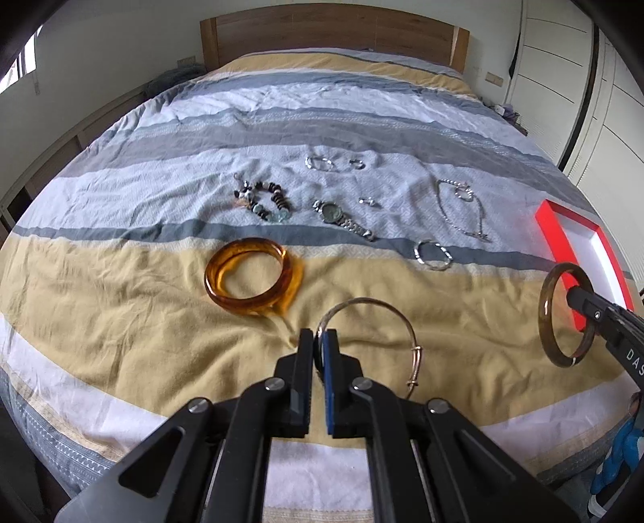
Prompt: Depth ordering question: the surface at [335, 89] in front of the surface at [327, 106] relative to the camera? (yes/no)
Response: no

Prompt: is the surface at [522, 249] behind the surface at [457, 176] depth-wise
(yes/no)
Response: no

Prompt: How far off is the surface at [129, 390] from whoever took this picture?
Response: ~13.8 centimeters

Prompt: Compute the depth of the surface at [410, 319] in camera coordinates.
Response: ~18.3 centimeters

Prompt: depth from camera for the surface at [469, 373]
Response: ~15.5 centimeters

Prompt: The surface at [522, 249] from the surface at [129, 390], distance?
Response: ~43.8 centimeters

